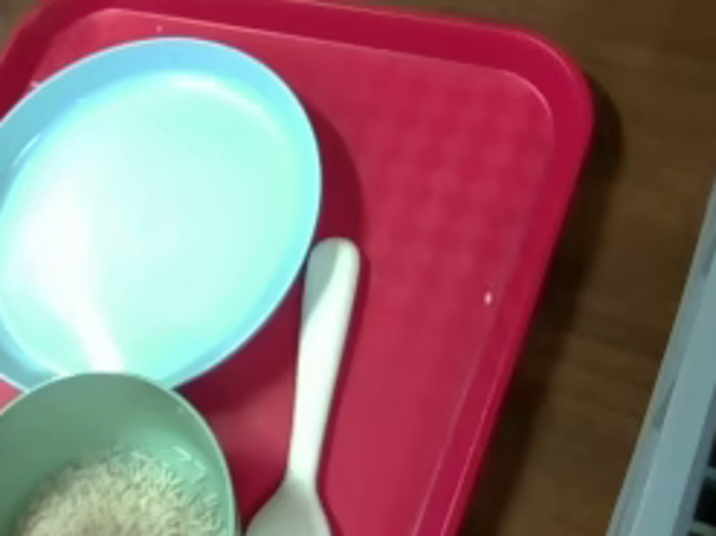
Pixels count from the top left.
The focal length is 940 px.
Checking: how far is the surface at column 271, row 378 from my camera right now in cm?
39.0 cm.

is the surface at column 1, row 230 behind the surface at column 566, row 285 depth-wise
Yes.

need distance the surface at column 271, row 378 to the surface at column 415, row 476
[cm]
7.1 cm.

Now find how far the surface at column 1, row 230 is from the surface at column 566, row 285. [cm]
26.4 cm.

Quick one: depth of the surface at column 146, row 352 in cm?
40.2 cm.

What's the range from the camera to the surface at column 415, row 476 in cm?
36.3 cm.

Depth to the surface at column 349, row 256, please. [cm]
39.7 cm.

